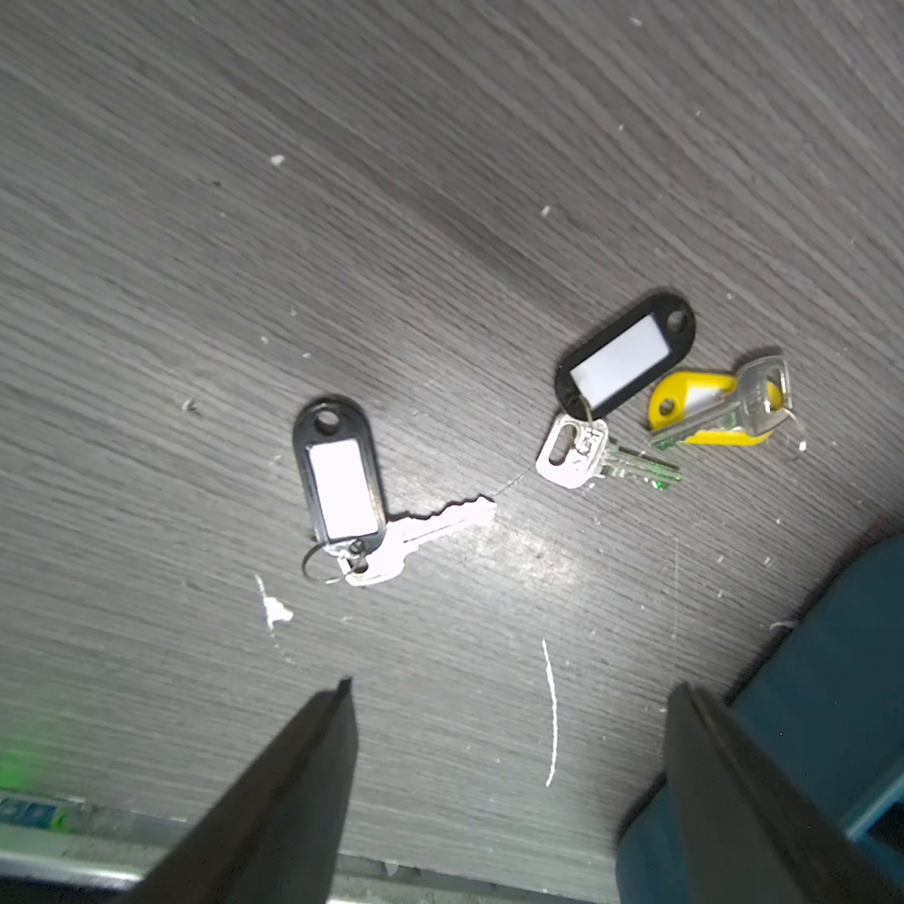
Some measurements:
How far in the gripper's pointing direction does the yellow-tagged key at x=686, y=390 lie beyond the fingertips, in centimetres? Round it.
9
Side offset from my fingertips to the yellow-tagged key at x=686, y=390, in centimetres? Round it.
6 to the right
